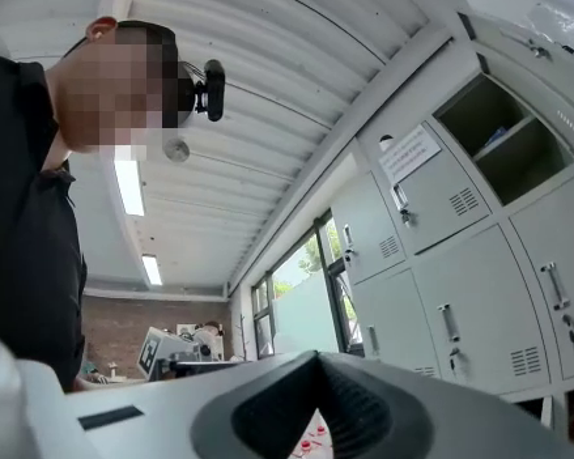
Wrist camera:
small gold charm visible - No
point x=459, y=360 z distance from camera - 0.33 m
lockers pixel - x=504, y=276
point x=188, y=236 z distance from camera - 2.97 m
